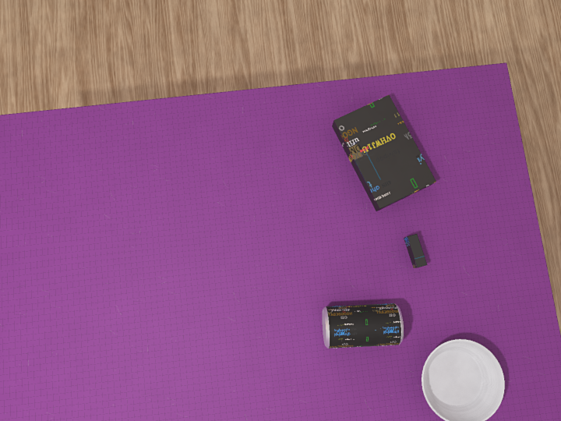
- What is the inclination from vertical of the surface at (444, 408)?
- 30°
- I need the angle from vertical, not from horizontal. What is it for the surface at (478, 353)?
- 29°
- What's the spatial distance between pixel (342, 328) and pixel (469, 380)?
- 24 centimeters
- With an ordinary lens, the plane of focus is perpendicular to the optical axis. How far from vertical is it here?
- 81°
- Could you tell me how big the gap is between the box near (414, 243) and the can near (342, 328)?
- 7 centimeters
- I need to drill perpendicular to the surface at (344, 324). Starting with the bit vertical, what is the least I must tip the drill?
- 9°
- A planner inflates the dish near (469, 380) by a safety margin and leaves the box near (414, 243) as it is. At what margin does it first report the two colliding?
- 12 centimeters
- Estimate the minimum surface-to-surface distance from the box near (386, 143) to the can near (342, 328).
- 16 centimeters
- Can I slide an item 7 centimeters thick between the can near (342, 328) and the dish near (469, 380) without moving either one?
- No
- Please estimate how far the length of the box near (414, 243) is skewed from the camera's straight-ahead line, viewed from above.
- 18°
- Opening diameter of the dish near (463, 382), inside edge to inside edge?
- 13 centimeters
